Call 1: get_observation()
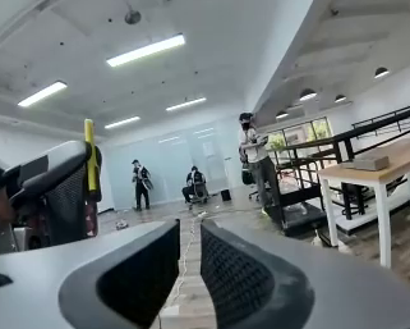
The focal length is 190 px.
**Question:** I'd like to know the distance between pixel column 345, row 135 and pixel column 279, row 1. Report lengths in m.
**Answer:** 1.69 metres

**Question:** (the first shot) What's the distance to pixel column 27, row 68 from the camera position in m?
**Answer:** 2.73 metres

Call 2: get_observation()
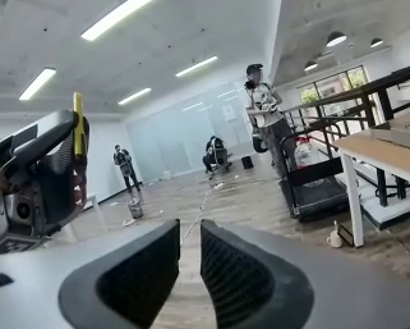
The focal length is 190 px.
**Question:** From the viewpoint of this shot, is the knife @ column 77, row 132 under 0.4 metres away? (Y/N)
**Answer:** Y

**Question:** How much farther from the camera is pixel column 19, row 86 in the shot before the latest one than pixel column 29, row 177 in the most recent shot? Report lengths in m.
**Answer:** 2.97 metres

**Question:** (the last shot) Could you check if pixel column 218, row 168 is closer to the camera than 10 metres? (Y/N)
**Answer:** Y

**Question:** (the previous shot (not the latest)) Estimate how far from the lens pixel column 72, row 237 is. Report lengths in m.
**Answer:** 0.20 metres

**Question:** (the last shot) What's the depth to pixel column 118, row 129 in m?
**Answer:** 6.37 metres

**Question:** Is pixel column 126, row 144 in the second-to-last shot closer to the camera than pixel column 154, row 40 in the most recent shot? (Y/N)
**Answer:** N

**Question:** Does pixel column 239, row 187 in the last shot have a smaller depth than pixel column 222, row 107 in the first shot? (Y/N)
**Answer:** Y

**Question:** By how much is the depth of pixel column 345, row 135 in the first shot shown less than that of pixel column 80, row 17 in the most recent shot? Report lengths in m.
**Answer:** 0.52 metres

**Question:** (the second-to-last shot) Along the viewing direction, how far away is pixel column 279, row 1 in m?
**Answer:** 1.70 metres

